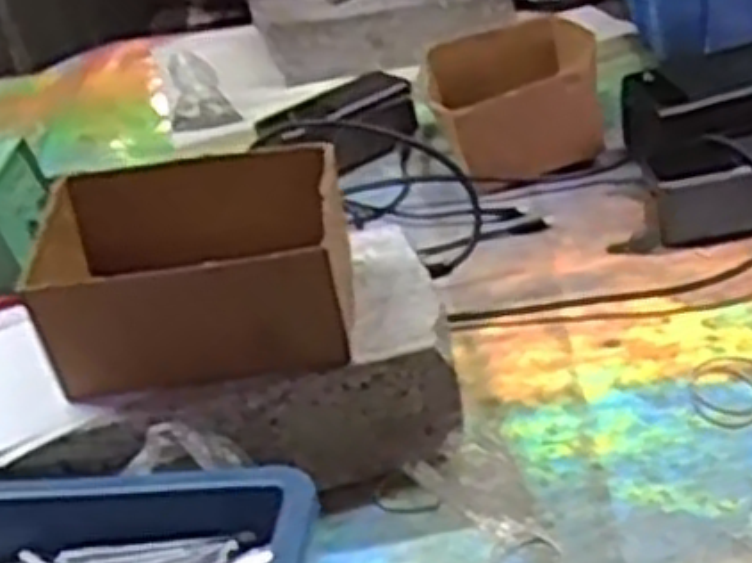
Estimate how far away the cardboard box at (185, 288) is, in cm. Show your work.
Opposite edges: (19, 295), (350, 251)
Physical size ≈ 17.7 cm
Size in pixels = √((350 − 19)² + (295 − 251)²) = 334 px
Focal length ≈ 1190 px
Distance from the camera = focal length × physical size / size in pixels = 1190 × 17.7 / 334 = 63.1 cm
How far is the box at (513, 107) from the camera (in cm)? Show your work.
Opposite edges: (426, 99), (599, 100)
Physical size ≈ 14.1 cm
Size in pixels = √((599 − 426)² + (100 − 99)²) = 173 px
Distance from the camera = focal length × physical size / size in pixels = 1190 × 14.1 / 173 = 97.0 cm
